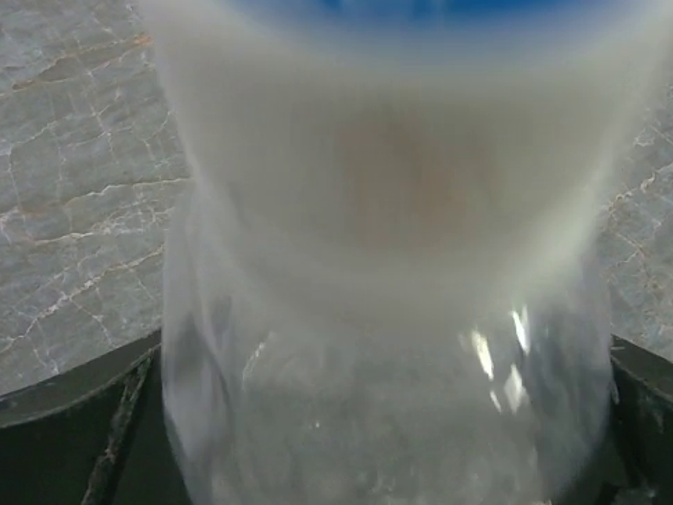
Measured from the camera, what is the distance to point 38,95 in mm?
292

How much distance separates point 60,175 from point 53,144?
0.78 inches

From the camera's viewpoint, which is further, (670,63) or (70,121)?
(670,63)

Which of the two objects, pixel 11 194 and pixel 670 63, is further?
pixel 670 63

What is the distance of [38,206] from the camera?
26.1 centimetres

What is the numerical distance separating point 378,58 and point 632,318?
0.206 meters

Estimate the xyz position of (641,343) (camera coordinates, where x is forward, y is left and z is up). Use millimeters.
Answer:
(235, -138, -41)

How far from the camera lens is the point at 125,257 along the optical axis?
250 millimetres

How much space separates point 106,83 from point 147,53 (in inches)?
1.15

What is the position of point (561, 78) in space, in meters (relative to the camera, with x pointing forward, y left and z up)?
(0.321, -0.139, 0.108)

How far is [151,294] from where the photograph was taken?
0.795 feet

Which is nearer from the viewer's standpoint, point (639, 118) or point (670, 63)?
point (639, 118)

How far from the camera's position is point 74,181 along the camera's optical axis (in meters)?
0.268

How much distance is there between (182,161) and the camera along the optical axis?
27.5 cm

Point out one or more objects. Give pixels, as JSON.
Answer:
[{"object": "clear bottle", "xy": [385, 429]}]

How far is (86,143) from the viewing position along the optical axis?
0.279 m

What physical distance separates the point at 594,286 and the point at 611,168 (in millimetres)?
72

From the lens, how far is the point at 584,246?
0.274 metres
